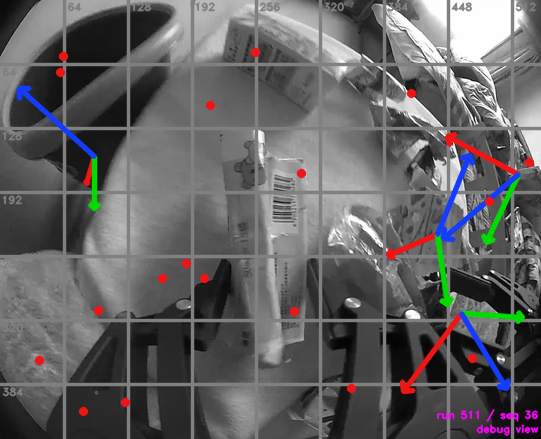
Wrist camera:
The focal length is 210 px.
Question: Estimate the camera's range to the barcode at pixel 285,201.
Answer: Close to 11.7 cm.

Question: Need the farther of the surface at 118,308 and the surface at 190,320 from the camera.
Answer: The surface at 118,308, I'd say.

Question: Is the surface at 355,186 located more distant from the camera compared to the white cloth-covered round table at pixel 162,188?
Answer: yes

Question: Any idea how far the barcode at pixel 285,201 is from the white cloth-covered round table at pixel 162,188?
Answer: My estimate is 8.1 cm.

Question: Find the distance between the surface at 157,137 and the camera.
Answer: About 12.8 cm from the camera.

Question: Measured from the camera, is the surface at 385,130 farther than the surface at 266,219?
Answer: yes

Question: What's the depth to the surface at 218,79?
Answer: Roughly 15.7 cm from the viewpoint.

